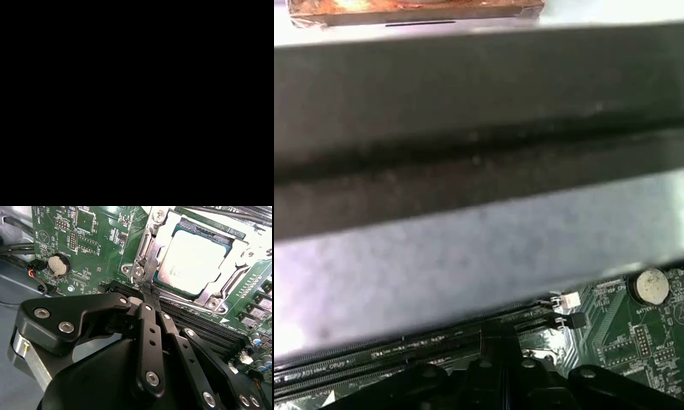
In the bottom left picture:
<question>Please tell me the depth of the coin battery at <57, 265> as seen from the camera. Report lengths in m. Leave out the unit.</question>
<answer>0.165</answer>
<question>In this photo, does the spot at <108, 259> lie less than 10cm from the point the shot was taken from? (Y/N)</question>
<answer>N.</answer>
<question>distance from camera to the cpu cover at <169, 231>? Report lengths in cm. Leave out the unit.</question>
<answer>12.1</answer>
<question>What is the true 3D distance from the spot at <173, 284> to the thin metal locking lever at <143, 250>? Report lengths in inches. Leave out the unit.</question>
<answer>1.4</answer>
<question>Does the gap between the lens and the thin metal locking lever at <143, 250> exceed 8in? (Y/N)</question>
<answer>N.</answer>
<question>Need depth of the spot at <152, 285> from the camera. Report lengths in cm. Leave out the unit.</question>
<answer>15.1</answer>
